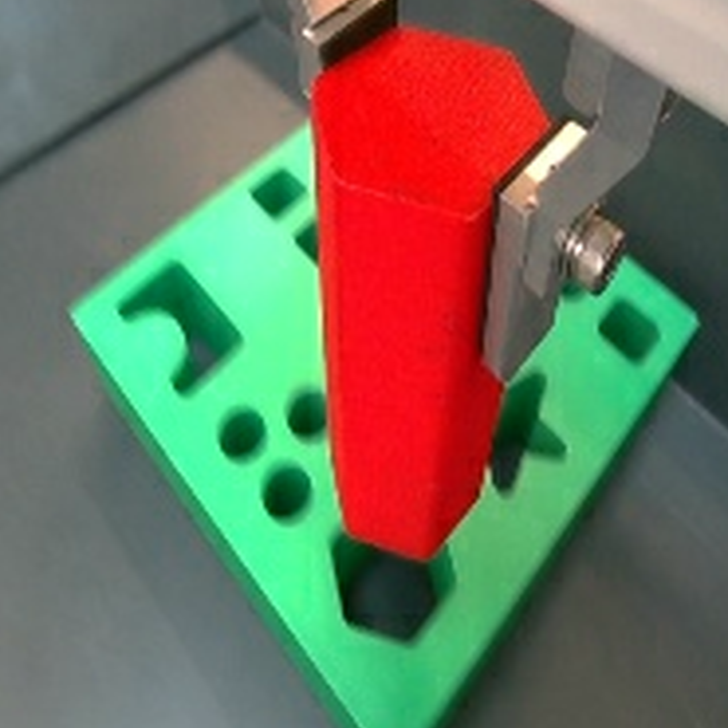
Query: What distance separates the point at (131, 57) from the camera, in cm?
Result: 48.2
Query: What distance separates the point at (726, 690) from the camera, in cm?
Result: 27.8
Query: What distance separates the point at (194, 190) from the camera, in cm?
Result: 43.6
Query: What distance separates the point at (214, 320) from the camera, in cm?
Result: 33.8
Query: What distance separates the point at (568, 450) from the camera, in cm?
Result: 28.0
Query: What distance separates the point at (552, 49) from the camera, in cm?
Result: 35.0
